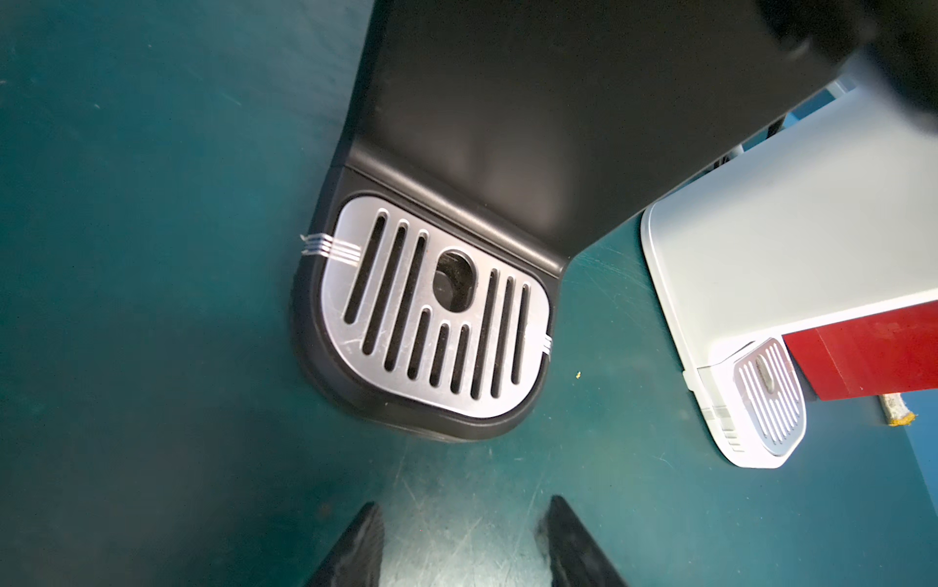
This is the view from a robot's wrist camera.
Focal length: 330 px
<question>closer to camera: the white machine or the drip tray seen at x=435, y=316?</question>
<answer>The drip tray.</answer>
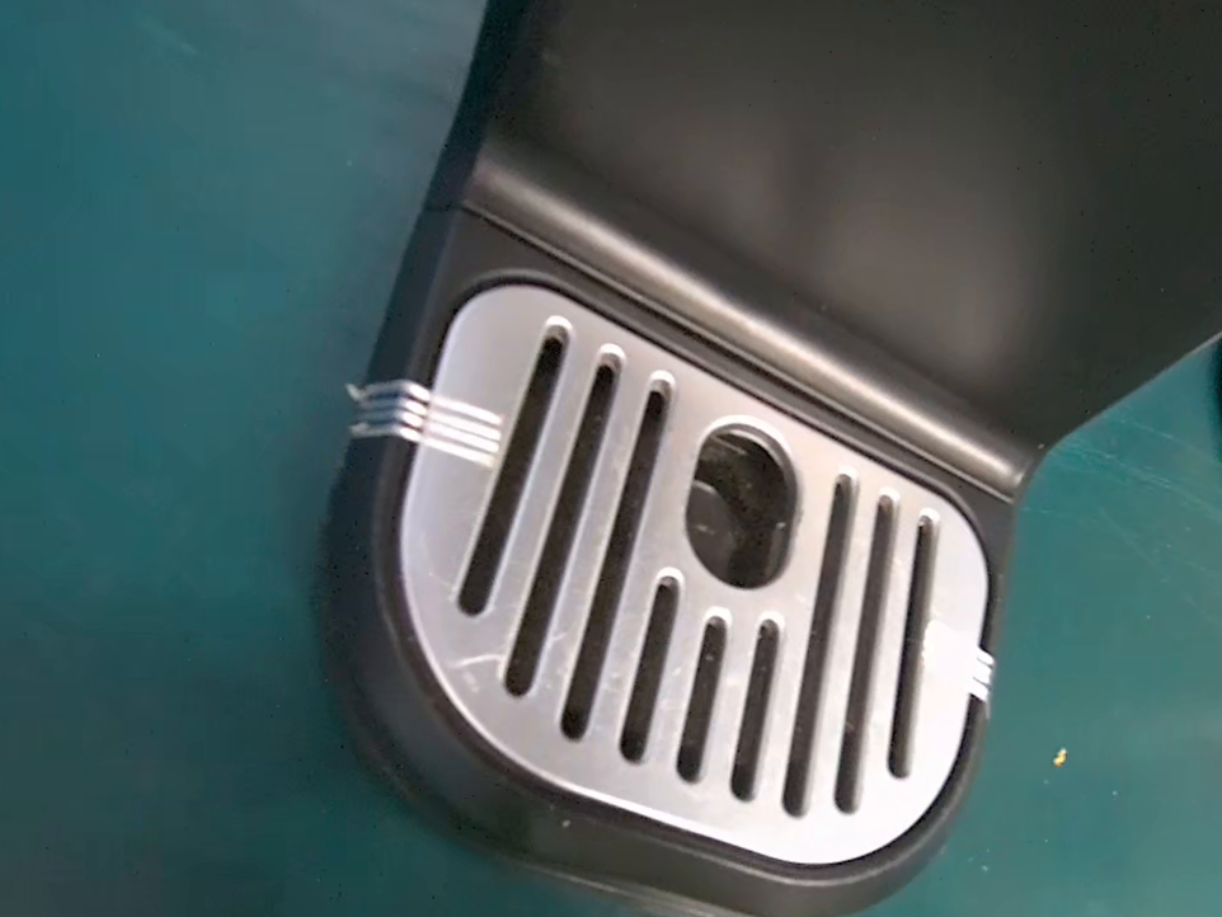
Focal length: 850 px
<question>closer to camera: the drip tray seen at x=695, y=601 or the black machine seen at x=949, y=83?</question>
<answer>The black machine.</answer>
